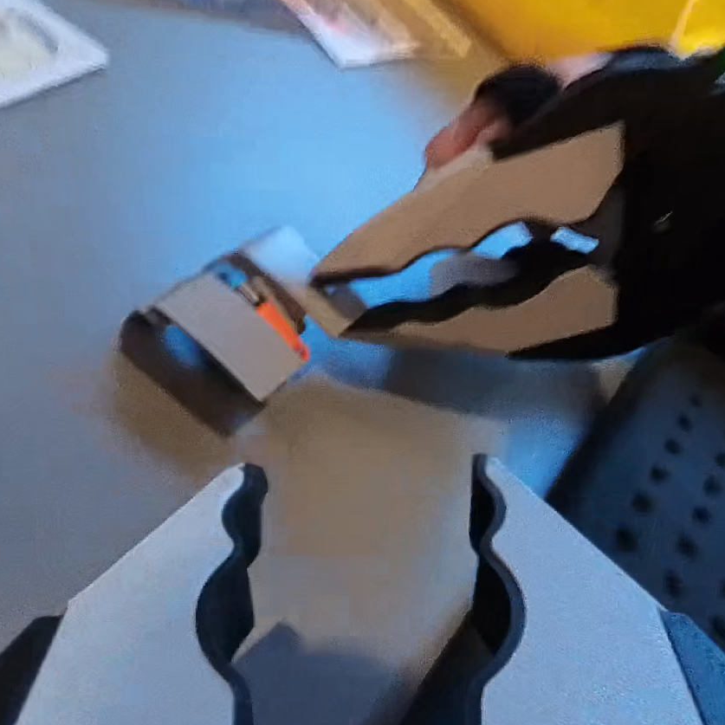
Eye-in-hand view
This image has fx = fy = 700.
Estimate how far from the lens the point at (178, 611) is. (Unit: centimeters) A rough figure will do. 9 centimeters
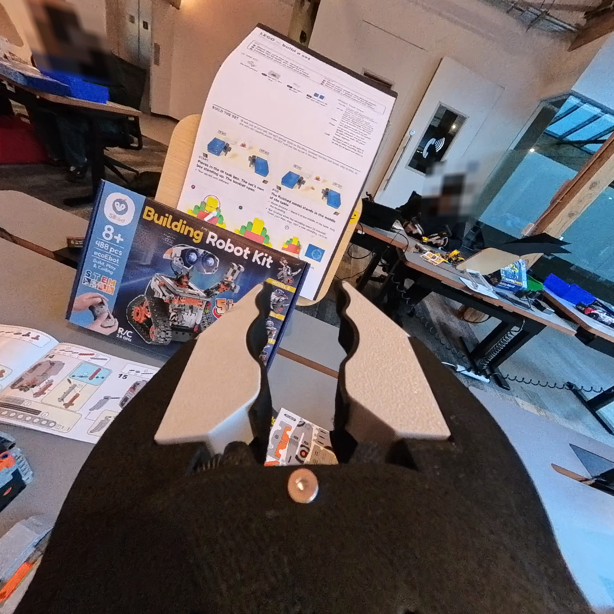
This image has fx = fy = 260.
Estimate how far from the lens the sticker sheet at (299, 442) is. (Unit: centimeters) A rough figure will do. 40 centimeters
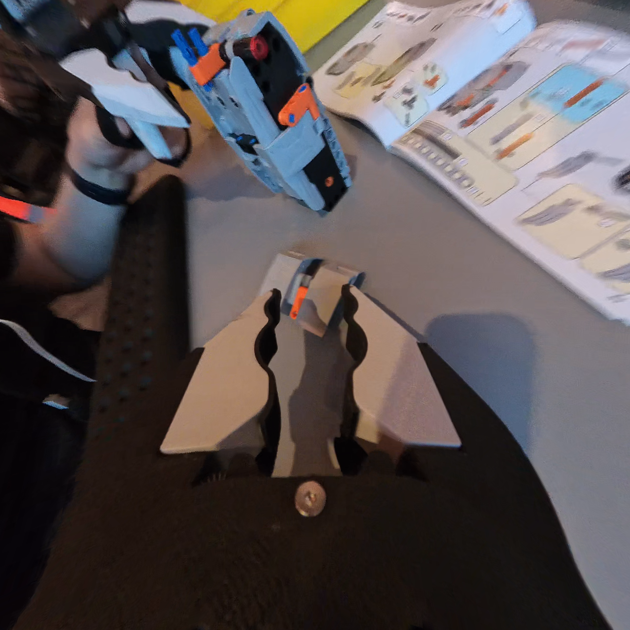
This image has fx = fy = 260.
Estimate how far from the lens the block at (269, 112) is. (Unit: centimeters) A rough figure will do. 15 centimeters
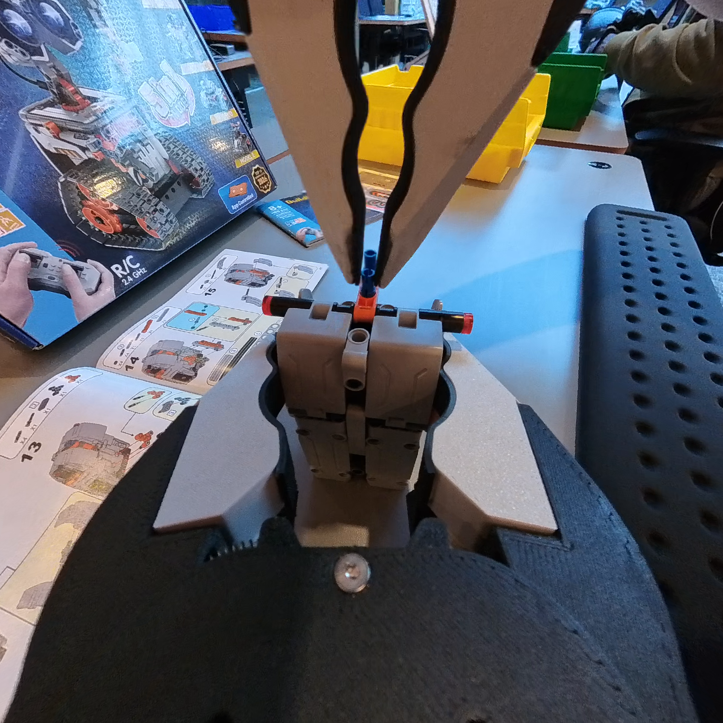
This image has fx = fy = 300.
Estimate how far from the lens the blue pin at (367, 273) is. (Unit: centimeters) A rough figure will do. 11 centimeters
